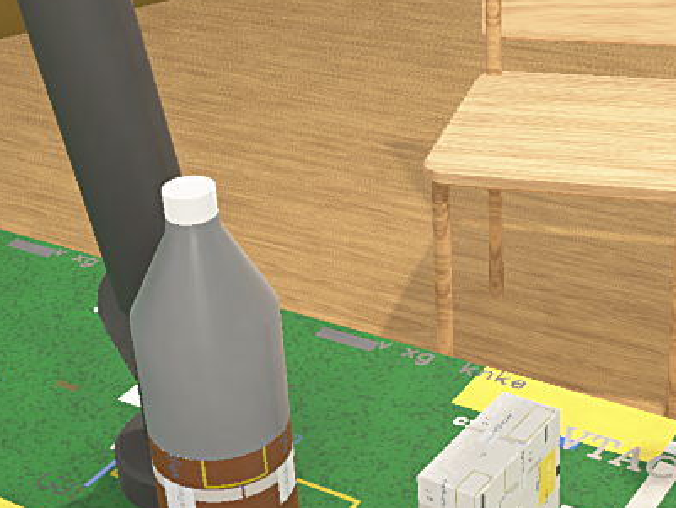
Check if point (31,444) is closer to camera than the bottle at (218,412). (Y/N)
N
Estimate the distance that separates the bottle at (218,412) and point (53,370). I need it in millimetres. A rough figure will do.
439 millimetres
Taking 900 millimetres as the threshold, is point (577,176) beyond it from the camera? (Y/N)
Y
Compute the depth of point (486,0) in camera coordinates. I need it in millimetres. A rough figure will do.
2514 millimetres
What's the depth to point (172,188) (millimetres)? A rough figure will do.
794 millimetres
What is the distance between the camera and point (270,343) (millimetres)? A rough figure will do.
818 millimetres
